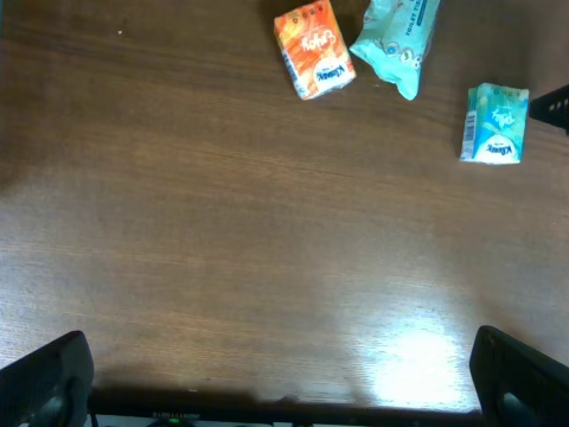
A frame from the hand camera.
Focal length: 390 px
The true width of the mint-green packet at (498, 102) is 5.7 cm.
